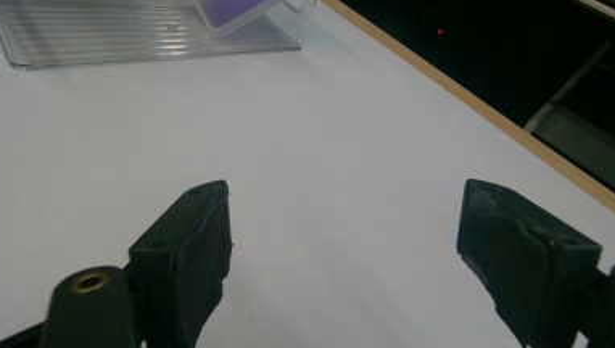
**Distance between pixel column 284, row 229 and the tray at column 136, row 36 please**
approx 22.6 centimetres

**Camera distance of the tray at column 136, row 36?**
Somewhere near 30.5 centimetres.

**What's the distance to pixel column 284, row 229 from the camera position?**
It's roughly 20.5 centimetres from the lens.

